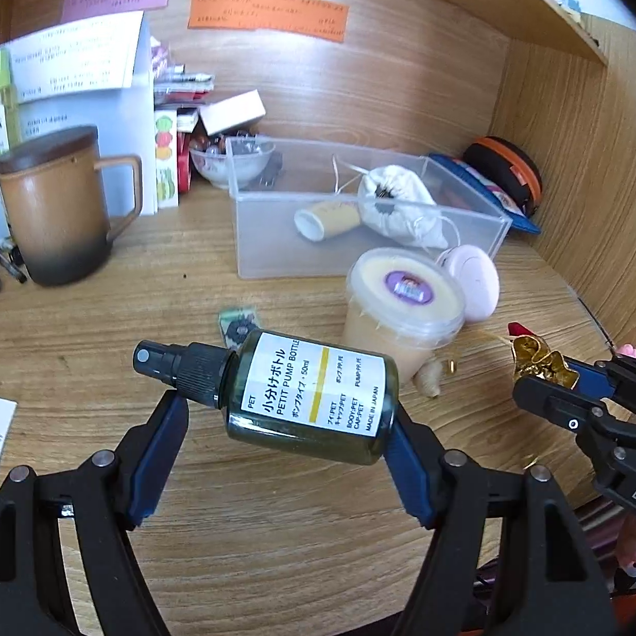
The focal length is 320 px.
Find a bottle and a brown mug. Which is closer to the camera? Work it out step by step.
Bottle: pixel (285, 393), depth ≈ 9.0 cm
Brown mug: pixel (50, 181), depth ≈ 15.7 cm
Comparison: 9.0 < 15.7
Closer to the camera: bottle
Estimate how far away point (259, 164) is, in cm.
32.7
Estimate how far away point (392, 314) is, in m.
0.140
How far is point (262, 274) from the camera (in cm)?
24.3
